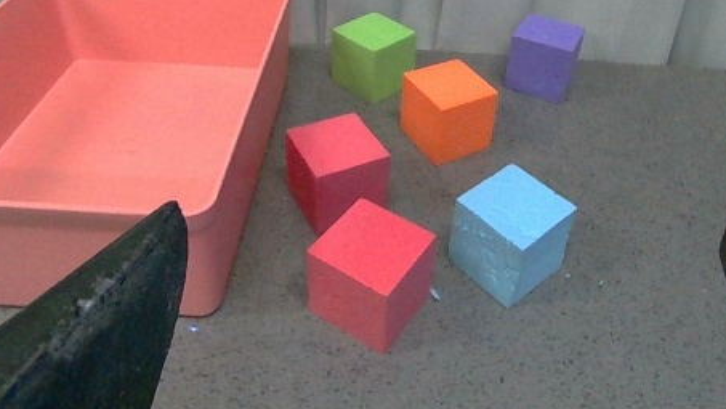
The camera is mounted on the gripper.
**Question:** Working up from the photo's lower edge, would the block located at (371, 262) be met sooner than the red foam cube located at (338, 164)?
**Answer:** yes

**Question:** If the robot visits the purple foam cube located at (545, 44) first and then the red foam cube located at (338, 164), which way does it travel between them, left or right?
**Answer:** left

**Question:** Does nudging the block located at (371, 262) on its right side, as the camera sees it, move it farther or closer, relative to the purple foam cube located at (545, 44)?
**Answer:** farther

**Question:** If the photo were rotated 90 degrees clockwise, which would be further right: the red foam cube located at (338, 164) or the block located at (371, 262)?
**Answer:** the red foam cube

